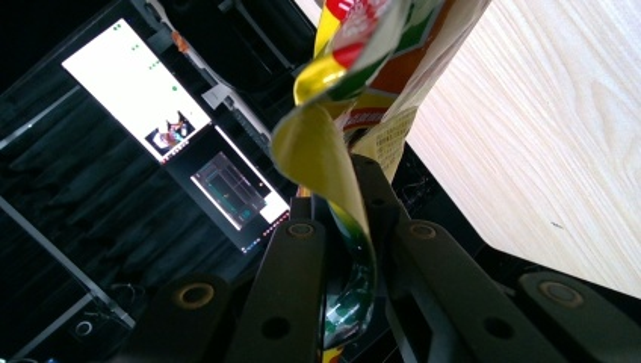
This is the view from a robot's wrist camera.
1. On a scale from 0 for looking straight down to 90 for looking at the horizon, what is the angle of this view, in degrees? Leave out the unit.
83
